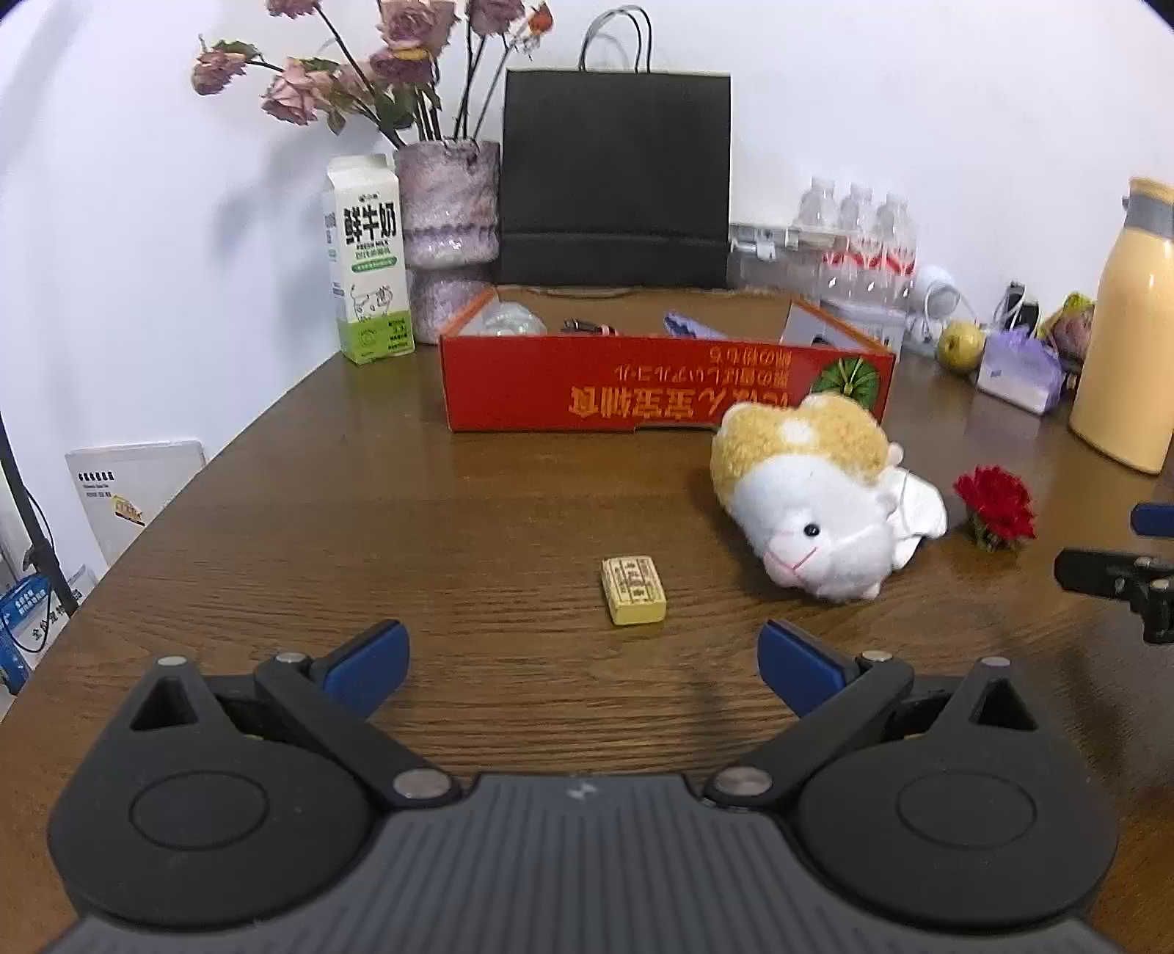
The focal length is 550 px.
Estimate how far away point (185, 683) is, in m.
0.070
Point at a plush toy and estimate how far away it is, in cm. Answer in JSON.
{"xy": [813, 485], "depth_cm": 22.1}
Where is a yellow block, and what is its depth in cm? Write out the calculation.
Location: (633, 588)
Opposite edges: (605, 594), (661, 585)
Size in pixels = sqrt((661 - 605)^2 + (594 - 585)^2) = 57 px
Actual size: about 2.3 cm
Distance from the camera = focal length * actual size / size in pixels = 550 * 2.3 / 57 = 22.2 cm
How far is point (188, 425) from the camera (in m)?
0.750
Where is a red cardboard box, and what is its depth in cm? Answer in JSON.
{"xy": [629, 379], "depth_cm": 36.0}
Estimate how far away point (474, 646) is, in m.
0.205
